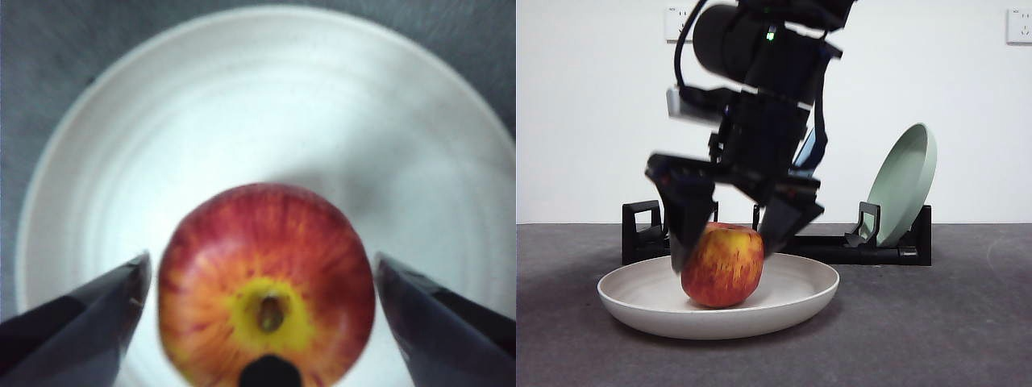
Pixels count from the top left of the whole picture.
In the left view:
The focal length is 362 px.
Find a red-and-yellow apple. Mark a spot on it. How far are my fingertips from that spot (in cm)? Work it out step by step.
Where the fingertips would meet: at (263, 262), depth: about 13.4 cm
Red-and-yellow apple: at (266, 282), depth: about 9.7 cm
Forward = object depth - fingertip depth = 9.7 - 13.4 = -3.7 cm
Right of the fingertips: about 0.1 cm
Down from the fingertips: about -0.2 cm
Total distance = sqrt(forward^2 + right^2 + down^2) = sqrt((-3.7)^2 + 0.1^2 + (-0.2)^2) = 3.7 cm
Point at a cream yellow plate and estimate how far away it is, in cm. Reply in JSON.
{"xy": [243, 97], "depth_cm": 15.1}
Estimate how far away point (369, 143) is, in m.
0.150
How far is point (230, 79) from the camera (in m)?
0.149
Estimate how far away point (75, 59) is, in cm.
16.7
